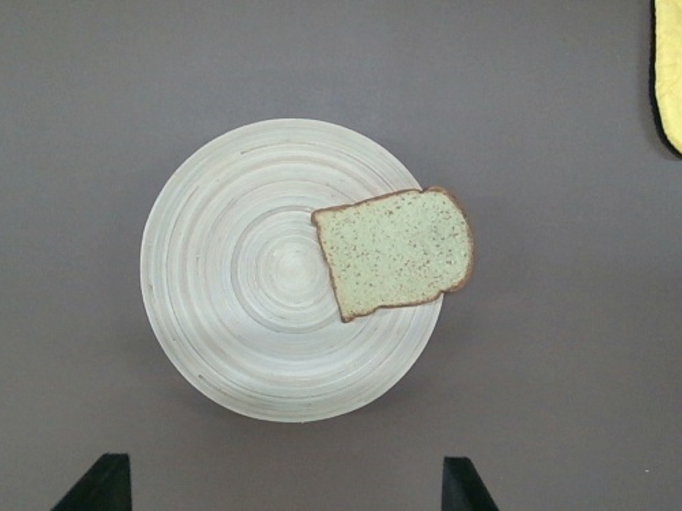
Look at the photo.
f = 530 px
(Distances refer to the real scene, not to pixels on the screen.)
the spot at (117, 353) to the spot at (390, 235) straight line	311 mm
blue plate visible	NO
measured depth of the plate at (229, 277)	535 mm
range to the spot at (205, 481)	562 mm
